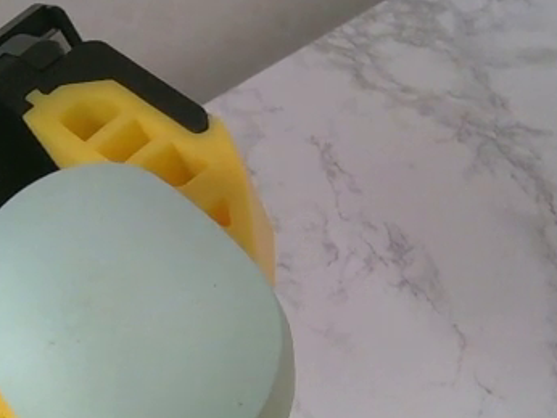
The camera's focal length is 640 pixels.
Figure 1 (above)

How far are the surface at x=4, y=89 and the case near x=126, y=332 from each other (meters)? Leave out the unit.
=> 0.092
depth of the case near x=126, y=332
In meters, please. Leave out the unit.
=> 0.084
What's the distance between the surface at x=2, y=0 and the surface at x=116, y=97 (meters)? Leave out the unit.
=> 0.564
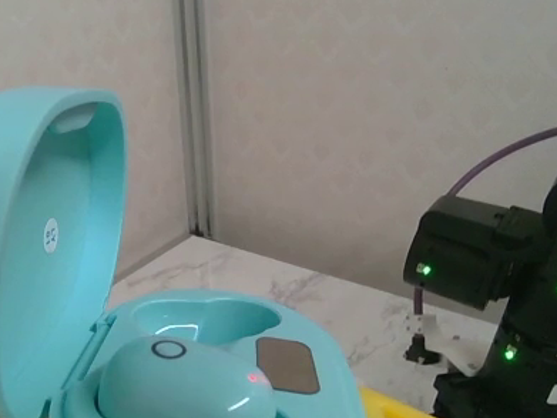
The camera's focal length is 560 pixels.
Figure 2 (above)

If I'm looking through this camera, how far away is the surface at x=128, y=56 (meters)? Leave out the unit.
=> 0.753
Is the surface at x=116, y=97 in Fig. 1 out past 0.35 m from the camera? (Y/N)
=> N
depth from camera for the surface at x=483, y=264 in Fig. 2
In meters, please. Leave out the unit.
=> 0.393
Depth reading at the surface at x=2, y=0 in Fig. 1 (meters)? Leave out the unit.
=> 0.624
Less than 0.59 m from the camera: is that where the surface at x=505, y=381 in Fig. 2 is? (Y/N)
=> Y
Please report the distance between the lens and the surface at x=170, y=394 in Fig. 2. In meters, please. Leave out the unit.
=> 0.059
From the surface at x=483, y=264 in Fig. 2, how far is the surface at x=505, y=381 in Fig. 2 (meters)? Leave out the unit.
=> 0.085
